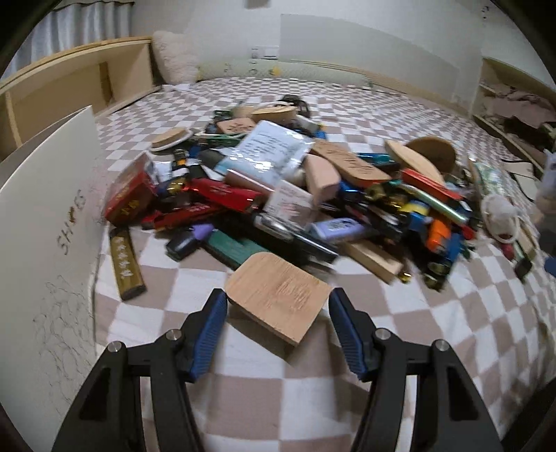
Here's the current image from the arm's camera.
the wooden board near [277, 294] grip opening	5.3 cm
